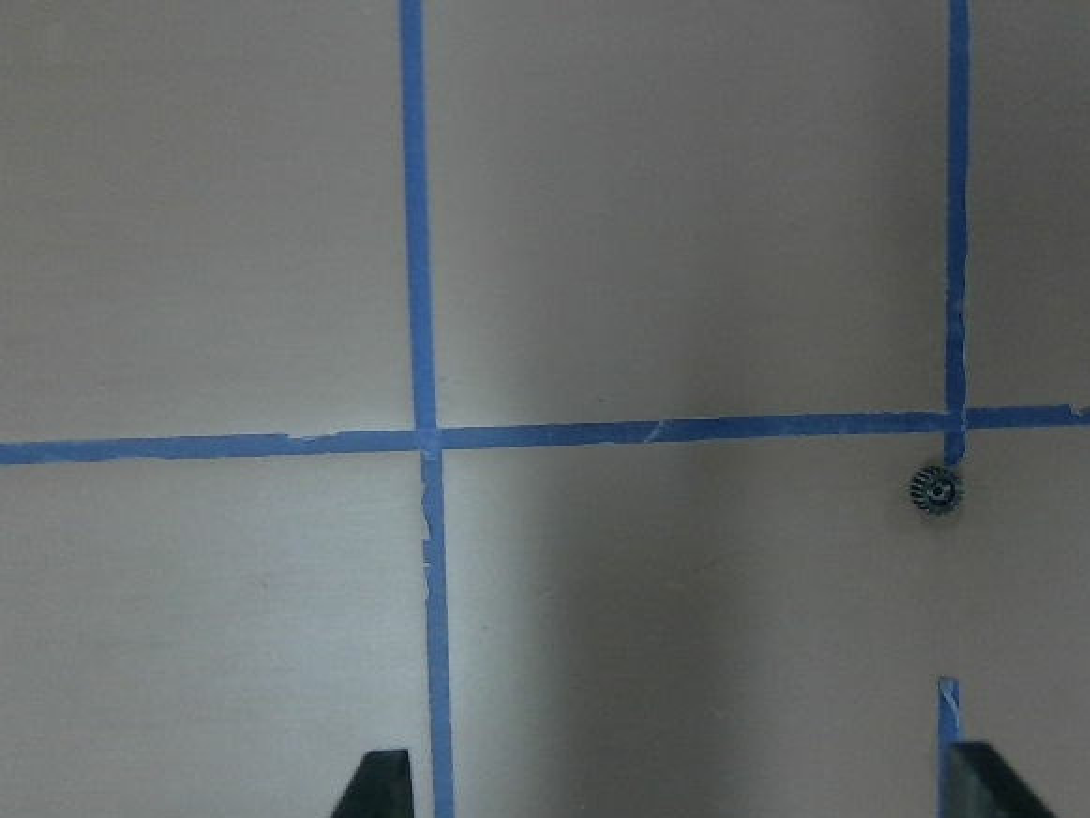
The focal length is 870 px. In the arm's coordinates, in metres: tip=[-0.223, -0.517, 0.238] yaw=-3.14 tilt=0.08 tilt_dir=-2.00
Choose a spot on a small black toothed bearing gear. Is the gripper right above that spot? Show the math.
Small black toothed bearing gear: at (933, 487)
Spot straight below the gripper: (618, 554)
Error right in the image ≈ 0.147 m
Error up in the image ≈ 0.029 m
Image right, in the arm's axes = (cos(yaw), sin(yaw)) = (cos(-3.14), sin(-3.14)) = (-1.000, -0.002)
Image up, in the arm's axes = (-sin(yaw), cos(yaw)) = (0.002, -1.000)
Move = error right × image right + error up × image up = 0.147 × (-1.000, -0.002) + 0.029 × (0.002, -1.000) = (-0.147, -0.029) m
Target = tip + move = (-0.223, -0.517) + (-0.147, -0.029) = (-0.370, -0.546) m
Length of the move = √((-0.147)² + (-0.029)²) = 0.150 m
Lined up (within 0.02 m)? 0.150 ≥ 0.02, so no
